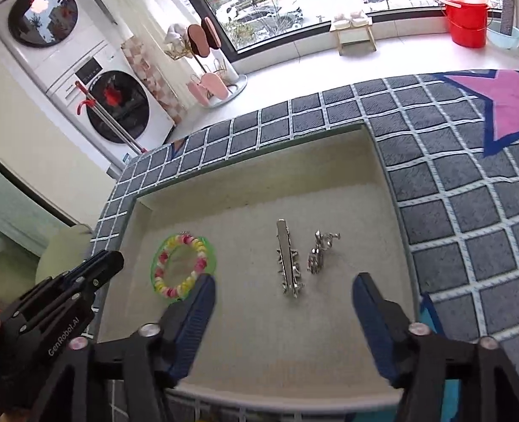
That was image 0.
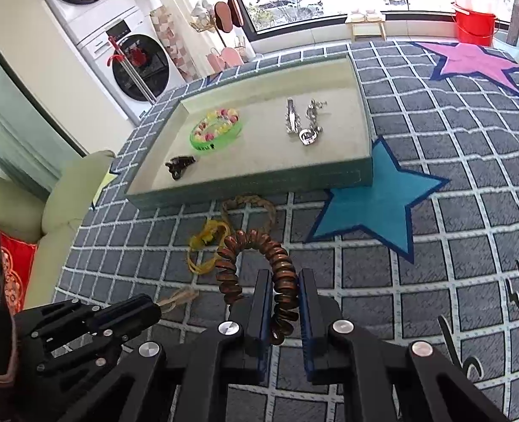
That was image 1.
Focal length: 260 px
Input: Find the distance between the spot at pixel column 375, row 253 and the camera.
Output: 18.3 centimeters
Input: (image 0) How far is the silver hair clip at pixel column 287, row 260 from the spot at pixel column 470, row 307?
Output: 14.2 centimeters
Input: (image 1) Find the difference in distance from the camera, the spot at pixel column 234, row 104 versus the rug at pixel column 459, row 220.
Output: 21.7 centimeters
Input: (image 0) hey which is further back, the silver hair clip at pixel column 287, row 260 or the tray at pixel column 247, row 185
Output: the tray
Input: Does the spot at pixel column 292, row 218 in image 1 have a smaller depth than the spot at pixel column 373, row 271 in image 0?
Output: no
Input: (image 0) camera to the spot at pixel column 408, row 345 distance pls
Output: 6.6 centimeters
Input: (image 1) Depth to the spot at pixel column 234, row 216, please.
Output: 25.8 centimeters
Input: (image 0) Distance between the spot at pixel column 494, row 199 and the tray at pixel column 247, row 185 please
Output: 23.3 centimeters
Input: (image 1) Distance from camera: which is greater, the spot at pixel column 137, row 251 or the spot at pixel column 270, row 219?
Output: the spot at pixel column 137, row 251
